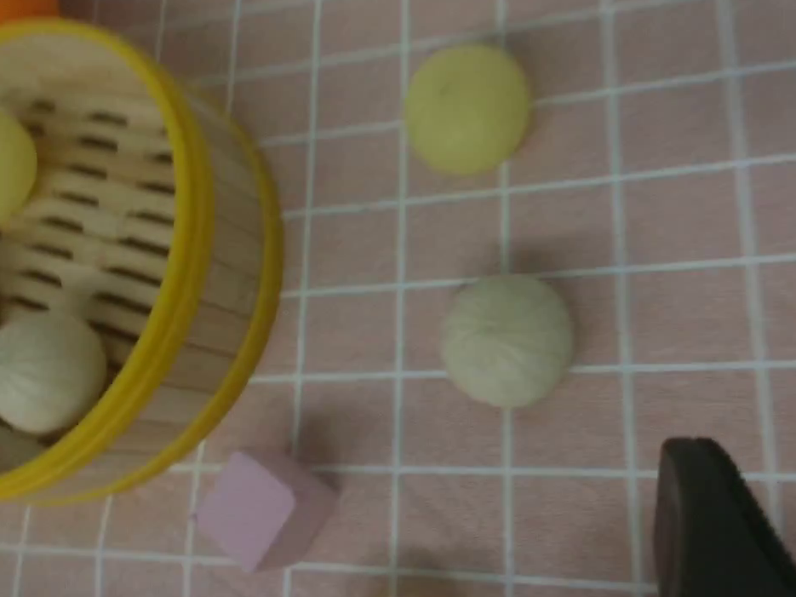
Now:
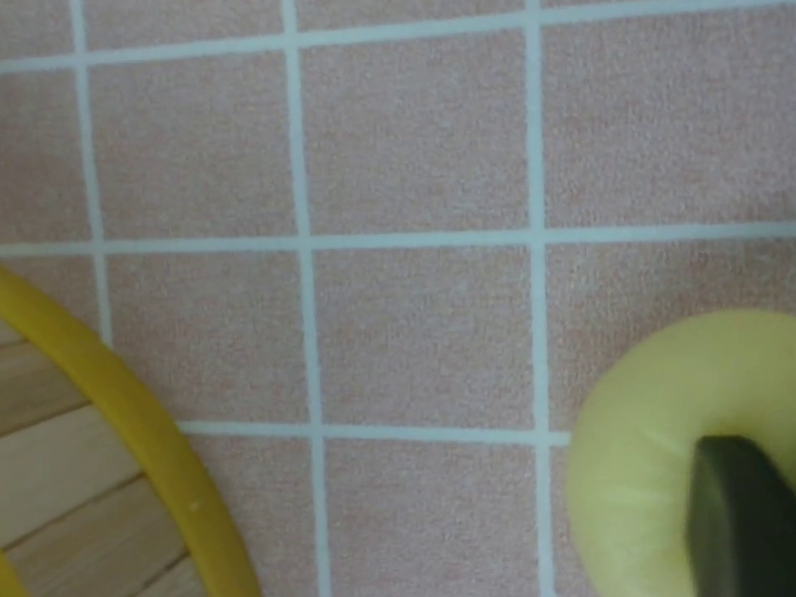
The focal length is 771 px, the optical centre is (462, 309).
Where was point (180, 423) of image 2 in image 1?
[254, 137]
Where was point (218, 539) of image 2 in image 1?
[263, 172]
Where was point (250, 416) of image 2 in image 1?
[285, 131]
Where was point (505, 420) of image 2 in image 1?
[395, 116]
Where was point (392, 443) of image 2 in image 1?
[346, 133]
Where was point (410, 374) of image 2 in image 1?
[357, 102]
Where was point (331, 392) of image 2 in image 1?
[322, 115]
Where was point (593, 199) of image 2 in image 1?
[435, 21]
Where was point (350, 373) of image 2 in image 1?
[331, 106]
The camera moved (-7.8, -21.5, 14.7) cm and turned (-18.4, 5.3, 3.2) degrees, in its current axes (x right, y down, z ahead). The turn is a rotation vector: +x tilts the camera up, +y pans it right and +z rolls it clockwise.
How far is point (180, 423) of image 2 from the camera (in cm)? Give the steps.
Match in image 1: (254, 137)
Lens distortion: small
Without the rotation = (254, 137) rotated by (18.4, -5.3, -3.2) degrees = (121, -148)
Shift in y = -148 - 423 = -571 px
Pixels from centre = -148 - 309 = -457 px
Depth = (focal length * move down - pixels from centre * move ahead) / shift = (771 * (-21.5) - (-457) * 14.7) / (-571) = (-16576.5 - (-6717.9)) / (-571) = -9858.6 / (-571) = 17.3 cm
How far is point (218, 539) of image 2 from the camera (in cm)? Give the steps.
Match in image 1: (263, 172)
Lens distortion: small
Without the rotation = (263, 172) rotated by (18.4, -5.3, -3.2) degrees = (139, -103)
Shift in y = -103 - 539 = -642 px
Pixels from centre = -103 - 309 = -412 px
Depth = (focal length * move down - pixels from centre * move ahead) / shift = (771 * (-21.5) - (-412) * 14.7) / (-642) = (-16576.5 - (-6056.4)) / (-642) = -10520.1 / (-642) = 16.4 cm
